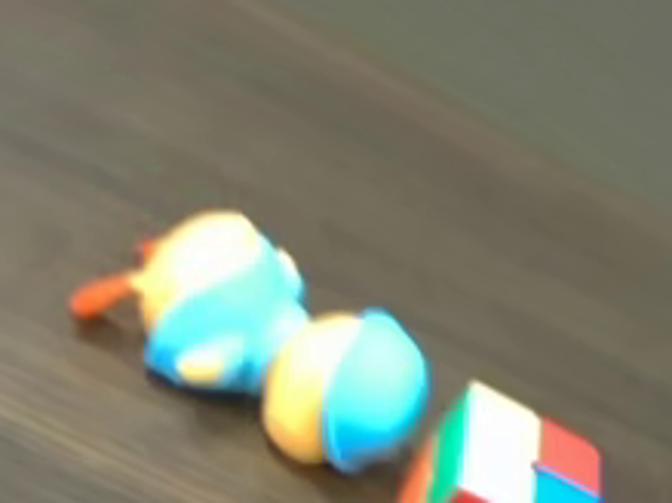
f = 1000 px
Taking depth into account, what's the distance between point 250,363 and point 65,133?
about 15.1 centimeters

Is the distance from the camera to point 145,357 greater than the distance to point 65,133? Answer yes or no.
no

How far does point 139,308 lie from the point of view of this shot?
about 35.9 centimeters

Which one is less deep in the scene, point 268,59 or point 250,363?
point 250,363

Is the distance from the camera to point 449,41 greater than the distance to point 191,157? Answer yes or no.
yes

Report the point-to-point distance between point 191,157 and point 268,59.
about 13.1 centimeters

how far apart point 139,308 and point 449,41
about 32.8 centimeters

